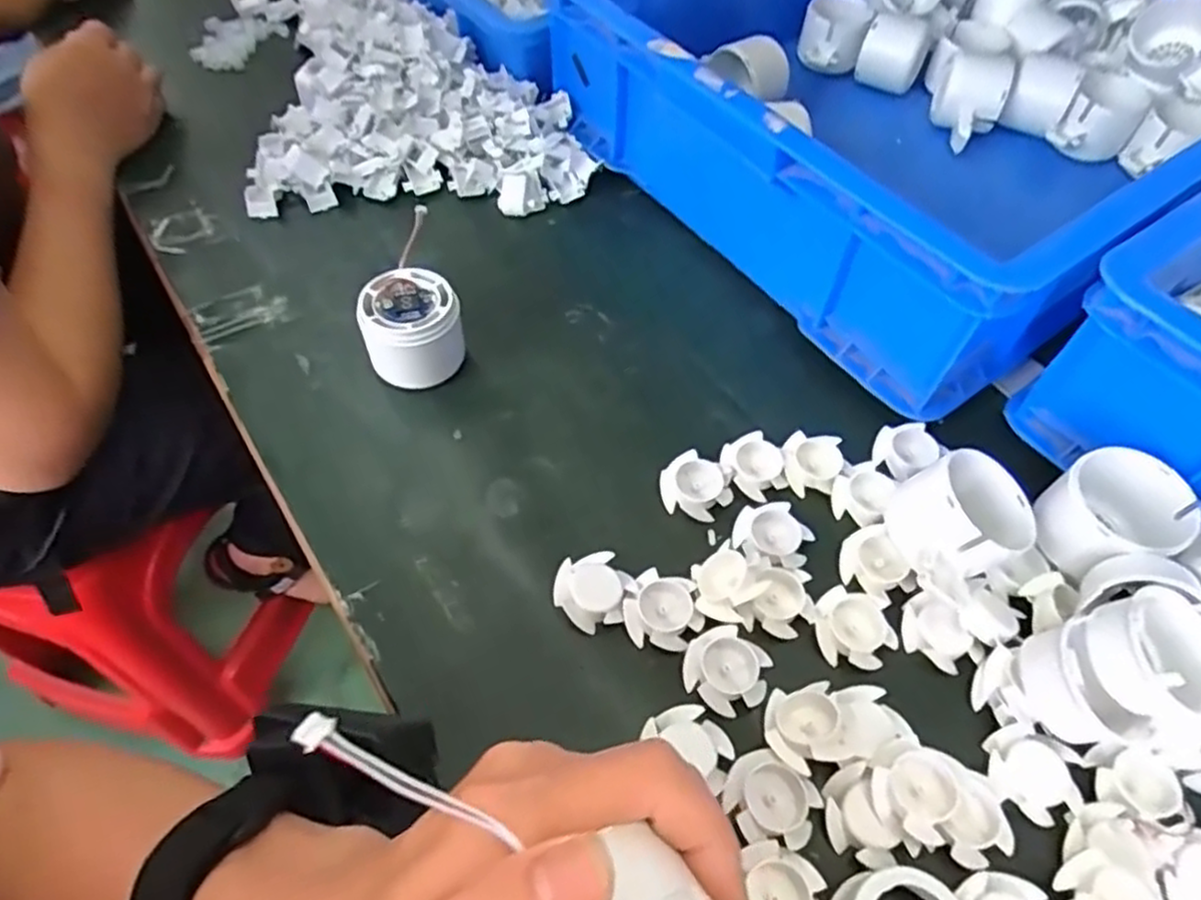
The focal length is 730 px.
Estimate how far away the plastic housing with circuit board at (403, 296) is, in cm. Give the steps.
Endpoints: (414, 208), (465, 352)
Physical size: about 9.5 cm
Size in the image = sqrt((465 - 414)^2 + (352 - 208)^2) = 153 px
Distance from the camera = focal length * physical size / size in the image = 730 * 9.5 / 153 = 45.3 cm
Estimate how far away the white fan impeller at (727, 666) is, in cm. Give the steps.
Endpoints: (728, 624), (728, 718)
Physical size: about 4.6 cm
Size in the image = 718 - 624 = 94 px
Distance from the camera = focal length * physical size / size in the image = 730 * 4.6 / 94 = 35.7 cm
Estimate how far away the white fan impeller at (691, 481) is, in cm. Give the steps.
Endpoints: (659, 493), (732, 493)
Physical size: about 4.2 cm
Size in the image = 732 - 659 = 73 px
Distance from the camera = focal length * physical size / size in the image = 730 * 4.2 / 73 = 42.0 cm
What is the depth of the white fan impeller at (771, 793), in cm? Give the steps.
Endpoints: (729, 772), (810, 835)
Physical size: about 4.5 cm
Size in the image = sqrt((810 - 729)^2 + (835 - 772)^2) = 103 px
Distance from the camera = focal length * physical size / size in the image = 730 * 4.5 / 103 = 31.9 cm
